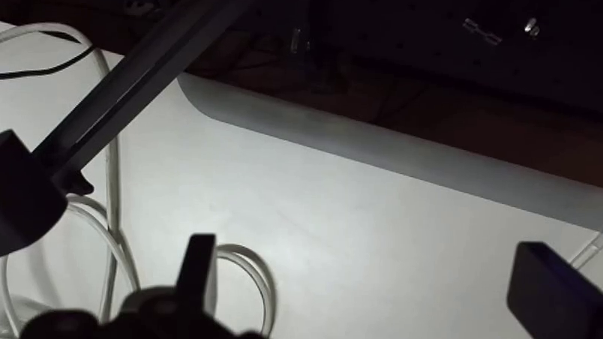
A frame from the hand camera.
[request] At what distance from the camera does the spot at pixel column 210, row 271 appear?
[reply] around 13.7 cm
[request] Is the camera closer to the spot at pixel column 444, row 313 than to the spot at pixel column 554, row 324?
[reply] no
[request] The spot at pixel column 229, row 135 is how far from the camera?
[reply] around 52.6 cm
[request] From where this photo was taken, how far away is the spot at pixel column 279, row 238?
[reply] around 52.3 cm
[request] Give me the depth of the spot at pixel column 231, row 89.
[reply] around 54.3 cm
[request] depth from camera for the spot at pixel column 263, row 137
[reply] around 51.9 cm
